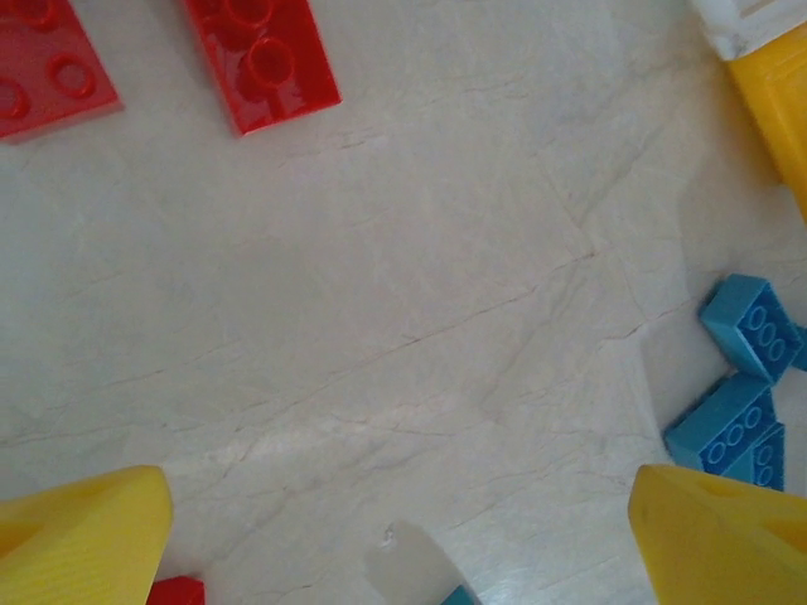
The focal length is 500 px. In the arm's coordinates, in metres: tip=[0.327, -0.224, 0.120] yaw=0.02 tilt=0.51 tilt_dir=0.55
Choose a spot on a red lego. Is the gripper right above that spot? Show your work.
Red lego: at (261, 44)
Going straight down, the gripper lands at: (279, 352)
Offset right in the image: about -0.005 m
Offset up in the image: about 0.096 m
Image right, in the arm's axes = (cos(yaw), sin(yaw)) = (cos(0.02), sin(0.02)) = (1.000, 0.020)
Image up, in the arm's axes = (-sin(yaw), cos(yaw)) = (-0.020, 1.000)
Move = offset right * image right + offset up * image up = -0.005 * (1.000, 0.020) + 0.096 * (-0.020, 1.000) = (-0.007, 0.096) m
New position = tip + move = (0.327, -0.224) + (-0.007, 0.096) = (0.320, -0.128) m
Length of the move = sqrt((-0.007)^2 + 0.096^2) = 0.096 m
Lined up (within 0.02 m)? 0.096 >= 0.02, so no
